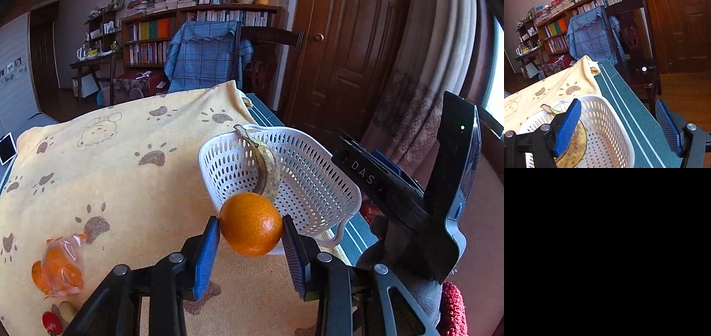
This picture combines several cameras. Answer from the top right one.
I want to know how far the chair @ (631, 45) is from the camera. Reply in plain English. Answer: Approximately 114.2 cm.
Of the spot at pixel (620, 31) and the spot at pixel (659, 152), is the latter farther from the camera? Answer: nope
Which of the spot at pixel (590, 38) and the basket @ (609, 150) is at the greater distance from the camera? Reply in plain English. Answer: My answer is the spot at pixel (590, 38).
